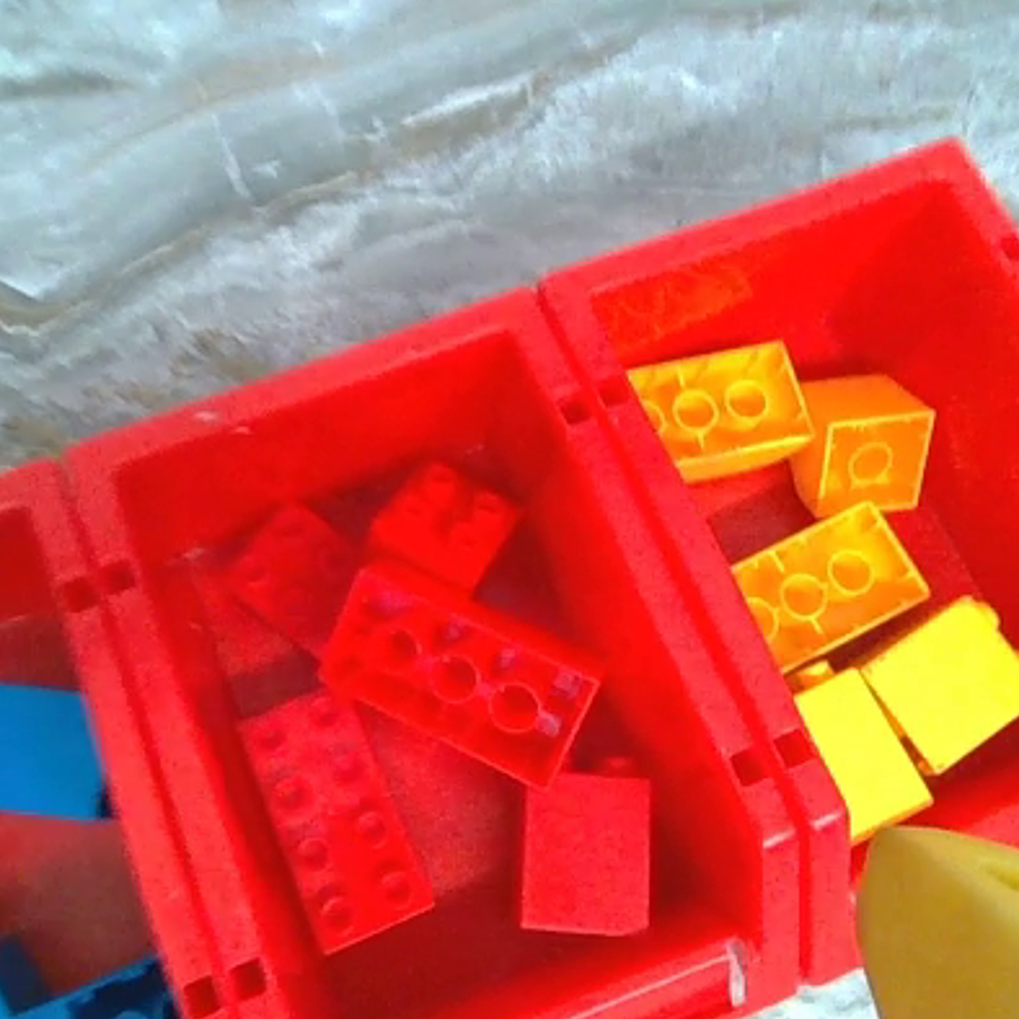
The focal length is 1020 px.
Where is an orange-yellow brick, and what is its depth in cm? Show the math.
Location: (870, 446)
Endpoints: (805, 446), (929, 446)
Size in pixels = 929 - 805 = 124 px
True size ≈ 3.5 cm
Distance = focal length · true size / size in pixels = 1020 · 3.5 / 124 = 28.8 cm
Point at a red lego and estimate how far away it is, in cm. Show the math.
Location: (342, 834)
Endpoints: (285, 703), (380, 930)
Size in pixels = √((380 - 285)² + (930 - 703)²) = 246 px
True size ≈ 6.2 cm
Distance = focal length · true size / size in pixels = 1020 · 6.2 / 246 = 25.7 cm
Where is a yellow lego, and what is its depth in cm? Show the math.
Location: (728, 412)
Endpoints: (709, 355), (738, 471)
Size in pixels = √((738 - 709)² + (471 - 355)²) = 120 px
True size ≈ 3.5 cm
Distance = focal length · true size / size in pixels = 1020 · 3.5 / 120 = 29.8 cm
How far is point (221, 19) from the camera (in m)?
0.367
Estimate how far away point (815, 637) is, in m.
0.277
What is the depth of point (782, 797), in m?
0.212
